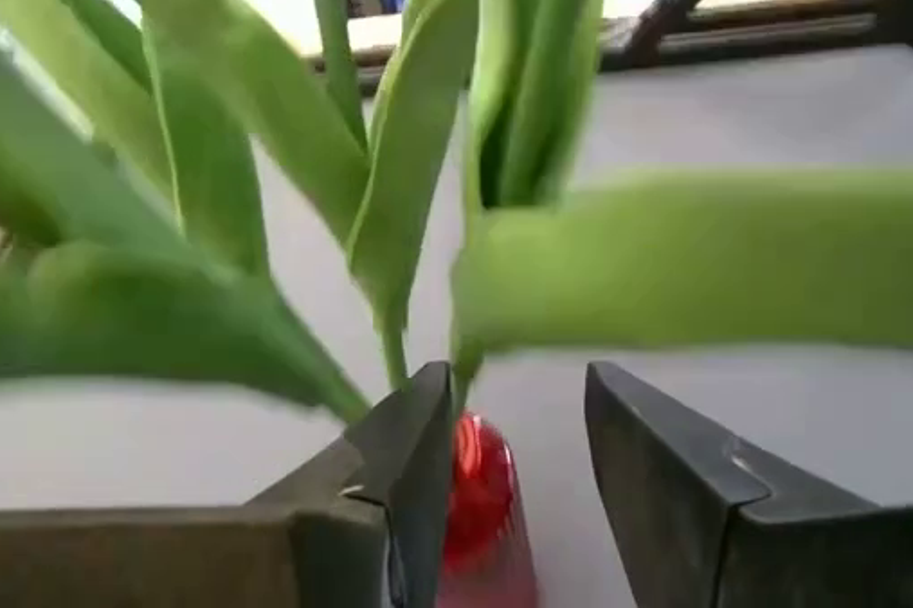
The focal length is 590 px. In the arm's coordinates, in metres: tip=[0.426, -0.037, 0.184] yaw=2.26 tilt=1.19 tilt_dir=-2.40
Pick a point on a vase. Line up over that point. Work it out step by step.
Vase: pixel (478, 486)
Going straight down, the gripper lands at: (519, 391)
Offset right in the picture ≈ -0.015 m
Offset up in the picture ≈ 0.018 m (measured parallel to the ground, though from here the point appears below the landing spot)
Picture right, in the arm's axes = (cos(yaw), sin(yaw)) = (cos(2.26), sin(2.26)) = (-0.636, 0.772)
Picture up, in the arm's axes = (-sin(yaw), cos(yaw)) = (-0.772, -0.636)
Move = offset right × picture right + offset up × picture up = -0.015 × (-0.636, 0.772) + 0.018 × (-0.772, -0.636) = (-0.004, -0.023) m
New position = tip + move = (0.426, -0.037) + (-0.004, -0.023) = (0.422, -0.060) m
Length of the move = √((-0.004)² + (-0.023)²) = 0.023 m
Already lined up (within 0.02 m)? 0.023 ≥ 0.02, so no
